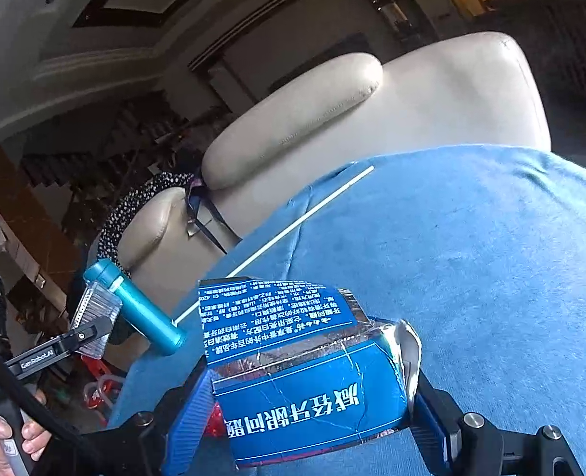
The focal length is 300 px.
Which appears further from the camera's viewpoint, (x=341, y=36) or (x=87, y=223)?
(x=341, y=36)

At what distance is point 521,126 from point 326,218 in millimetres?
516

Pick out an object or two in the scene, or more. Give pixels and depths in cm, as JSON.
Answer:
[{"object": "crumpled blue foil-lined box", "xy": [305, 383], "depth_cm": 8.4}]

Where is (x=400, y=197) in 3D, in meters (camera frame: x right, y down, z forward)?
(0.164, -0.065, 0.434)

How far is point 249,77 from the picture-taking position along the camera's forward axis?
417.4 cm

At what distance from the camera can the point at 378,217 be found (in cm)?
42.7

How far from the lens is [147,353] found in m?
0.578

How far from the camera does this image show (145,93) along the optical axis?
4.135 meters

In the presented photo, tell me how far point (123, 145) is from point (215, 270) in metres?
3.617

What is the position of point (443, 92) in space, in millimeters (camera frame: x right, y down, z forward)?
(314, -327, 522)

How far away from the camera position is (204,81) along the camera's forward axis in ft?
13.949

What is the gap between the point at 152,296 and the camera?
3.482ft

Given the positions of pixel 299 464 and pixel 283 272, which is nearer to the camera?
pixel 299 464

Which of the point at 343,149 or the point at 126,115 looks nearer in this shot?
the point at 343,149

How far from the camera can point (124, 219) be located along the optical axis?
92.6 cm

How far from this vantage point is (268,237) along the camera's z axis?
640 mm

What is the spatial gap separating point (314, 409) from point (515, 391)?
0.156 m
